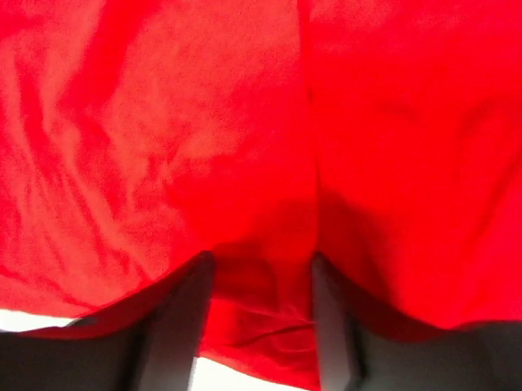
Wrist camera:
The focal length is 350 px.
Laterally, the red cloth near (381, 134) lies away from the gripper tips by 4.5 cm to the right.
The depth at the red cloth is 12.8 cm.
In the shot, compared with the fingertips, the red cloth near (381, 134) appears higher.
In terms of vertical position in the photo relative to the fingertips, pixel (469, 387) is further down.
